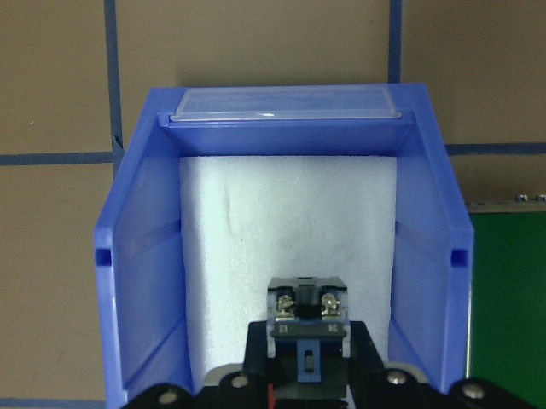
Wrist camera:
(1) Tell me the distance from the viewpoint to pixel (278, 132).
A: 43.6 centimetres
B: 29.1 centimetres
Solution: B
(2) Say the depth of pixel (444, 250).
A: 10.4 centimetres
B: 22.4 centimetres
C: 104.7 centimetres
D: 48.5 centimetres
Solution: B
(3) Which is closest to the camera between pixel (69, 22) and pixel (388, 146)?
A: pixel (388, 146)
B: pixel (69, 22)
Solution: A
